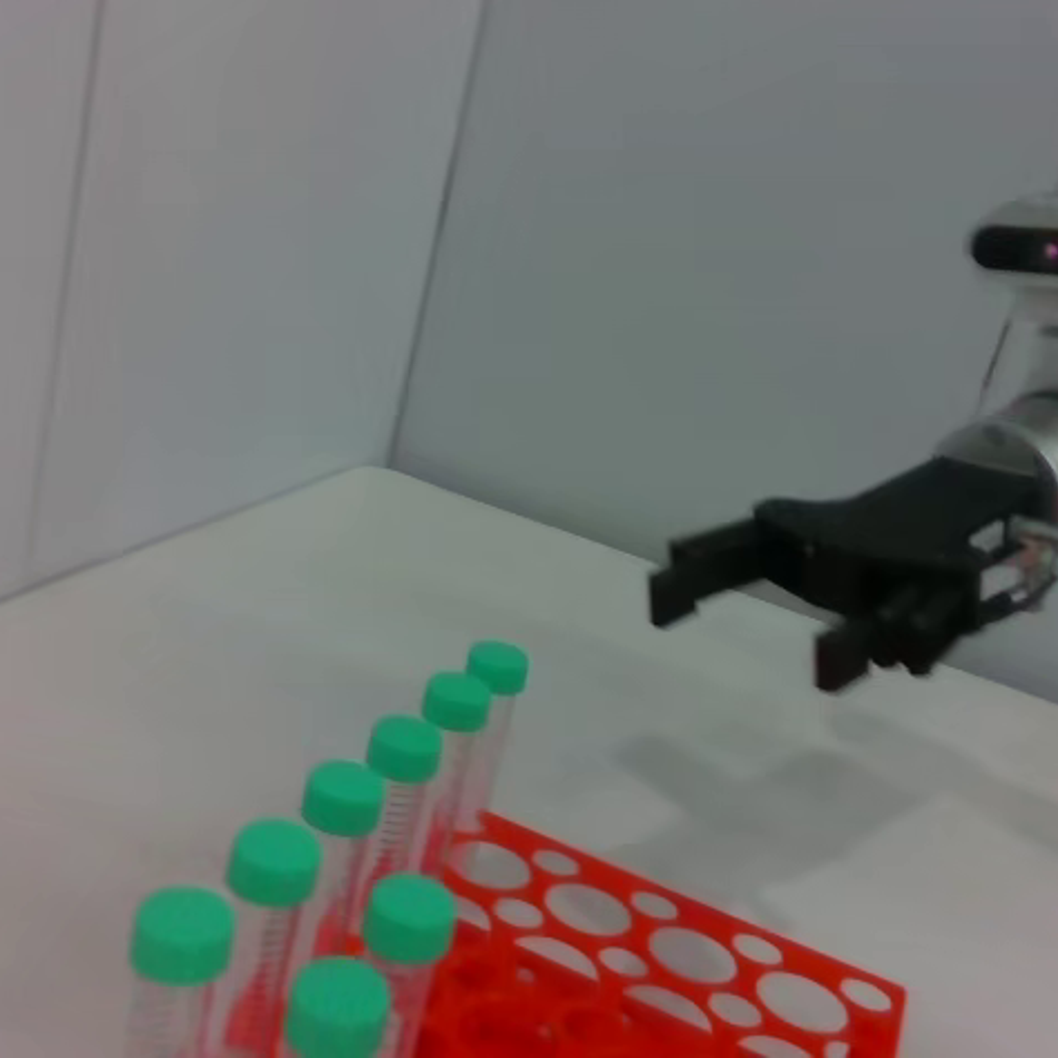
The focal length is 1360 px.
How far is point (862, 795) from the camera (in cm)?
69.2
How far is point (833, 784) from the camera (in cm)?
69.5
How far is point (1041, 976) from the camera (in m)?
0.572
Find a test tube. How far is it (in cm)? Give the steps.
Location: (181, 936)
Opposite edges: (135, 971), (220, 976)
Size in the image = √((220 − 135)² + (976 − 971)²) = 85 px
Physical size ≈ 1.7 cm
Depth = focal length × physical size / size in the image = 1360 × 1.7 / 85 = 27.2 cm
